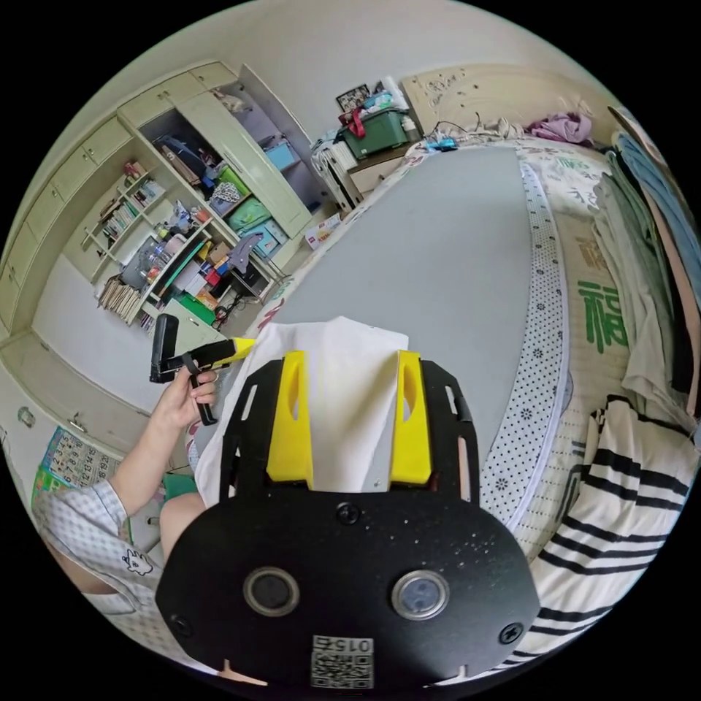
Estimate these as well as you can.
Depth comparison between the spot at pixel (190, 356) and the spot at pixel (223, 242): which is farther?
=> the spot at pixel (223, 242)
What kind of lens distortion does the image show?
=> Strong fisheye curvature with black corners.
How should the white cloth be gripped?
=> Gently pinch it by an edge.
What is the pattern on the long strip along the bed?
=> It has small dark dots and flower-like motifs on a pale background.
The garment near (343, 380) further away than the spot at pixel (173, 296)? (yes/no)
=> no
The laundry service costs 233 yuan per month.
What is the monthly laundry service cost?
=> 233 yuan
